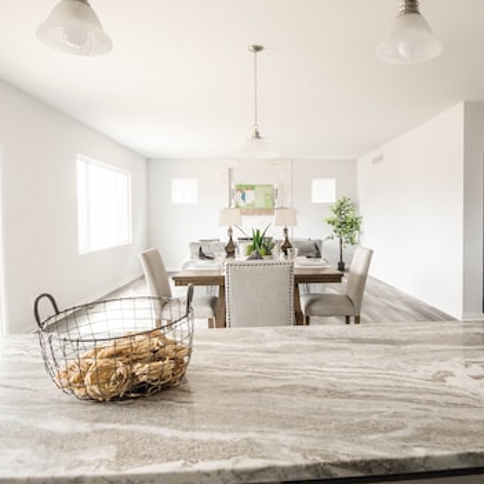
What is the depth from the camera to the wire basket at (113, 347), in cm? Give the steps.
Edges: (38, 342), (192, 346)
Real size across the view ≈ 33.7 cm
Size in the image = √((192 - 38)² + (346 - 342)²) = 154 px
Focal length ≈ 410 px
Depth = focal length · real size / size in the image = 410 · 33.7 / 154 = 89.7 cm
